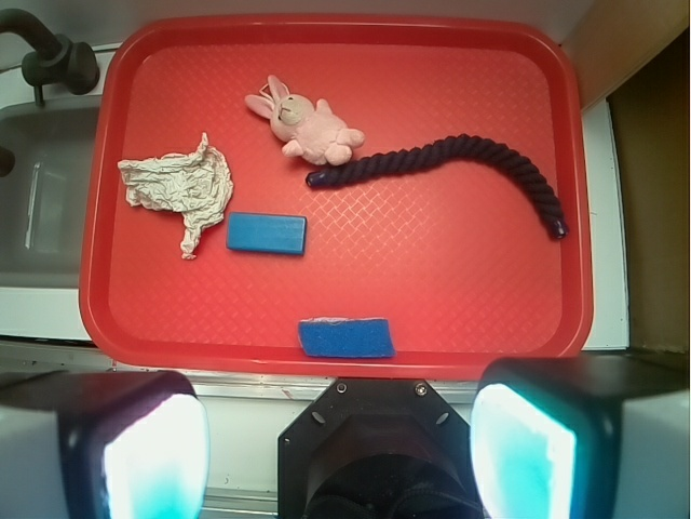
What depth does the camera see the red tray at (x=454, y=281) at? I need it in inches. 11.5 inches.
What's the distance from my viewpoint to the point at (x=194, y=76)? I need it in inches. 12.6 inches.
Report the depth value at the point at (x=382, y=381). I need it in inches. 10.7 inches.
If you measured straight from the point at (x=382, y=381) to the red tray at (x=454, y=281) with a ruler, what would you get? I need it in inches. 3.9 inches.
